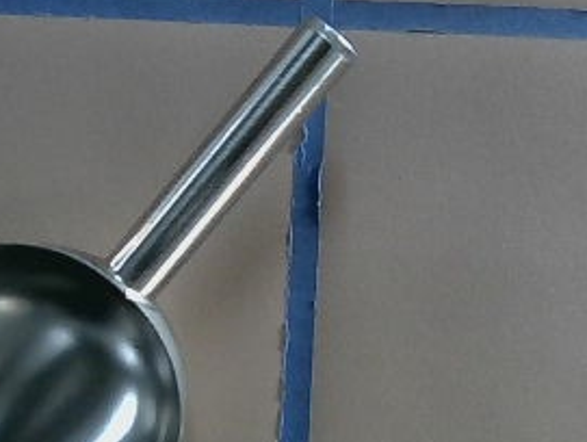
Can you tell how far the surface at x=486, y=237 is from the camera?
Around 34.7 cm
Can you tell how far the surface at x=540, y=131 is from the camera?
Around 35.1 cm
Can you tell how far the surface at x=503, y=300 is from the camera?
Around 34.5 cm
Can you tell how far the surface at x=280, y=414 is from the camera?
Around 34.1 cm
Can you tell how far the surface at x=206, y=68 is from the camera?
Around 35.2 cm
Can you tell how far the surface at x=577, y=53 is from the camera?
Around 35.3 cm
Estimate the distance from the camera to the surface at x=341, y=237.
Around 34.7 cm
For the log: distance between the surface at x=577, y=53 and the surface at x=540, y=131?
Around 3.0 cm
